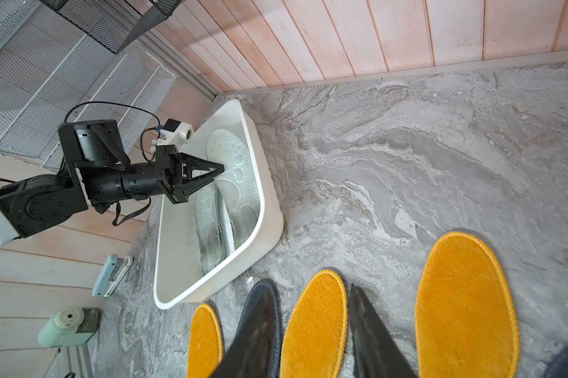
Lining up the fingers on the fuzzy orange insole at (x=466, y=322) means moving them 0.140 m to the right and 0.122 m down.
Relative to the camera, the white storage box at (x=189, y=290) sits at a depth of 0.330 m.
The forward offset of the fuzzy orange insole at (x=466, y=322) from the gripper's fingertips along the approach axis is 0.068 m.
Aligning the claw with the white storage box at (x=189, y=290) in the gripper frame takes 0.181 m to the left and 0.204 m down.
